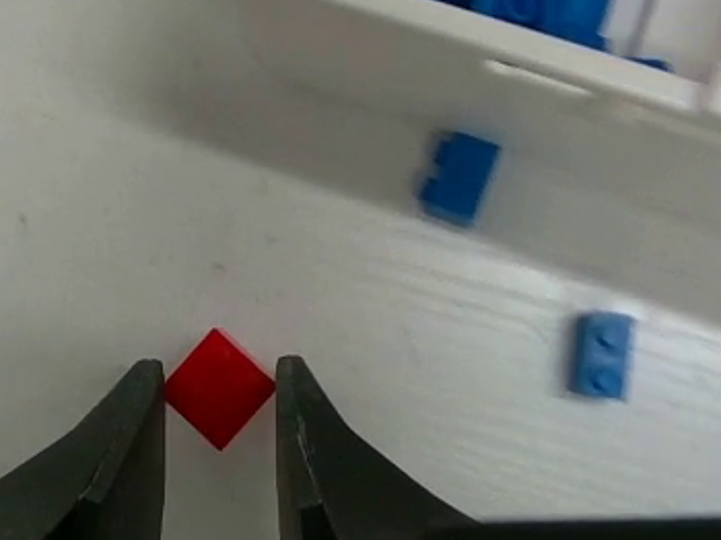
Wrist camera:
Please work out how wide the red lego is.
=> approx. 15 mm
The length of the blue brick at <602, 336> is what?
=> approx. 15 mm
